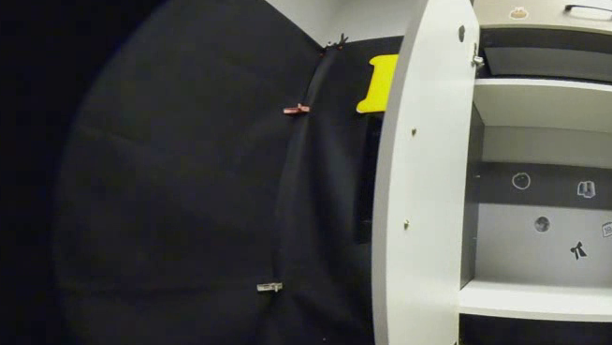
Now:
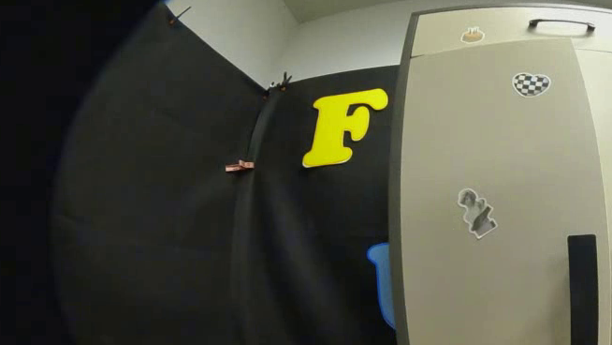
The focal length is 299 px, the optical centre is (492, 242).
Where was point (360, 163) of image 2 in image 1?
hidden
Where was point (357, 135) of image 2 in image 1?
hidden
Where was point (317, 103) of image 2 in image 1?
[373, 60]
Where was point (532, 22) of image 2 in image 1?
[567, 7]
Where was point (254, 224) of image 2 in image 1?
[303, 161]
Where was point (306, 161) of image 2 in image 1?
[360, 108]
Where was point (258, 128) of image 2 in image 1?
[316, 79]
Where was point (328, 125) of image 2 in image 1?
[381, 79]
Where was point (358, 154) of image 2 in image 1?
hidden
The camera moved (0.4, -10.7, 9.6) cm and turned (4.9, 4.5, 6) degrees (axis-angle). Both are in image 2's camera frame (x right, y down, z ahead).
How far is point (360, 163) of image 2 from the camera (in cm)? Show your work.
Match in image 1: hidden, so can't triangulate
Depth by eye ≈ 83.5 cm
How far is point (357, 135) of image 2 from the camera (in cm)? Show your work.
Match in image 1: hidden, so can't triangulate
Depth by eye ≈ 83.8 cm
